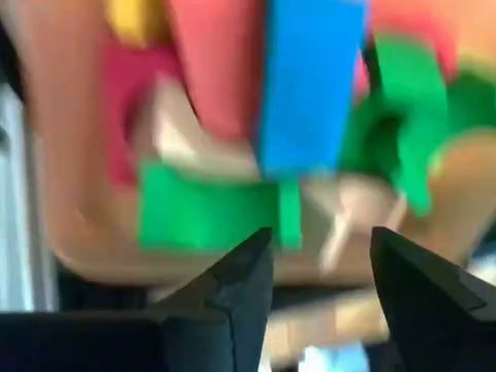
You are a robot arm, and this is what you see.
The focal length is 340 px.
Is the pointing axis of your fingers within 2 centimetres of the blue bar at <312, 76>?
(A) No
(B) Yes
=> (A) No
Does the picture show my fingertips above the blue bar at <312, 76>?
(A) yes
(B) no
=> (B) no
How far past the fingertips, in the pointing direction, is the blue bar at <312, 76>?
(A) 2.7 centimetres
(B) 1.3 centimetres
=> (B) 1.3 centimetres
